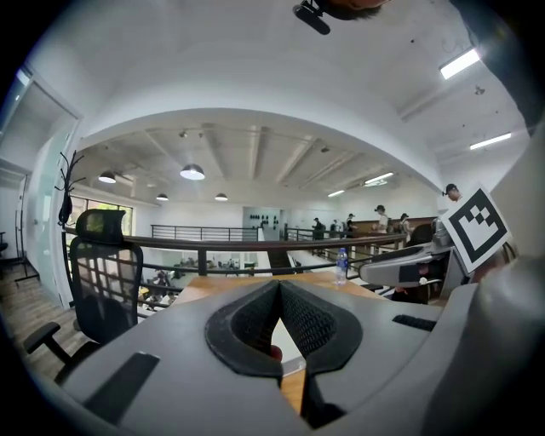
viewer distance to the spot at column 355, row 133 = 1.23 m
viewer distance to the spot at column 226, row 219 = 6.04 m
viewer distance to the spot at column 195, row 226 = 5.64 m
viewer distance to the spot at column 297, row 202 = 6.58 m
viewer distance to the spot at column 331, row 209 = 6.50 m
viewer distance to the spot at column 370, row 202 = 5.04 m
